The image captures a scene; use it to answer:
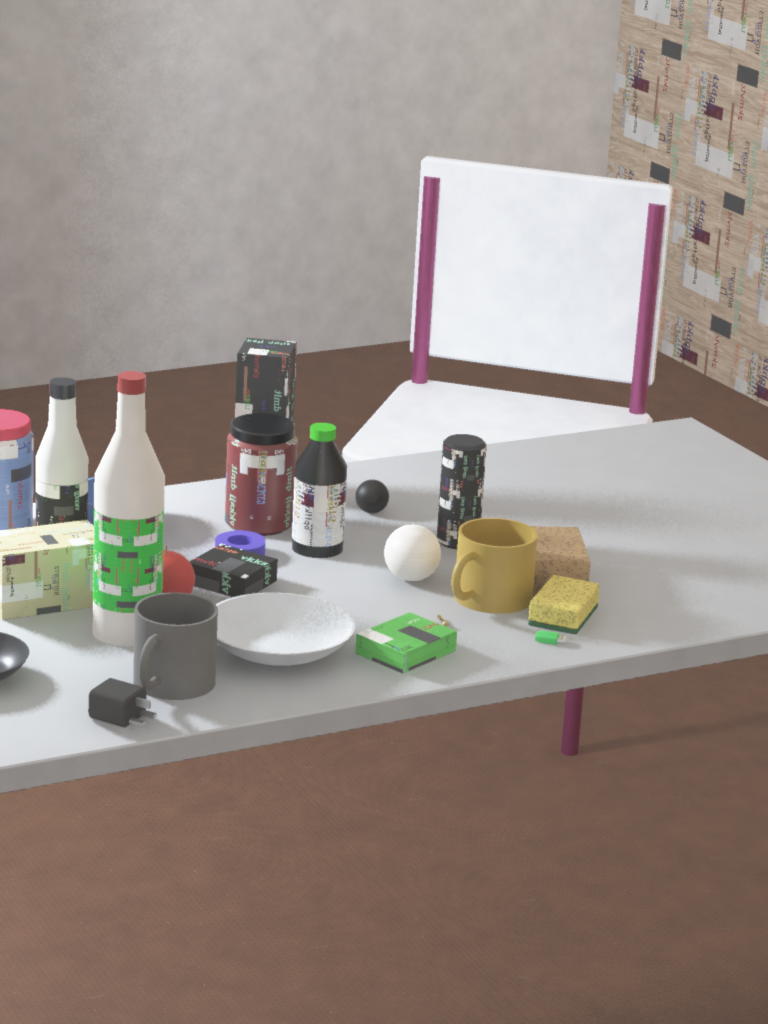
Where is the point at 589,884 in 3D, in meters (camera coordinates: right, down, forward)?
(0.300, 0.544, 3.785)

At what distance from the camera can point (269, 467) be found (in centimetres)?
313.0

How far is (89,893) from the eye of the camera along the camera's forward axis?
3.683m

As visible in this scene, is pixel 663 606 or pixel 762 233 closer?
pixel 663 606

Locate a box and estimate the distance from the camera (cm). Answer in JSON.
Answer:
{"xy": [234, 571], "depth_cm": 298.5}

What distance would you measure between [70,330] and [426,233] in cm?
158.1

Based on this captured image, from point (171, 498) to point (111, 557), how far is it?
0.463 meters

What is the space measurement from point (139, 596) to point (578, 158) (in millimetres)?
3613

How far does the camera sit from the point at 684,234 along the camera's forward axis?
19.850ft

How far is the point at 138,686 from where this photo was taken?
2677mm

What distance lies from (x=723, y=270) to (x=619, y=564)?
2902 mm

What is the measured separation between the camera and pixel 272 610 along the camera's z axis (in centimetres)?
291.5

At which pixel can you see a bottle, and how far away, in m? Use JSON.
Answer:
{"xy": [127, 519], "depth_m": 2.792}

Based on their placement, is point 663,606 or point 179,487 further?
point 179,487

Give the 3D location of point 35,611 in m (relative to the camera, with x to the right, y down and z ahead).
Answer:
(-0.391, 0.112, 2.908)

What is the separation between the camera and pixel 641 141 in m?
6.150

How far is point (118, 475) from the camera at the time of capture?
2780 millimetres

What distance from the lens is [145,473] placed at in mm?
2785

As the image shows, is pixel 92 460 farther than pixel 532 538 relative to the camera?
Yes
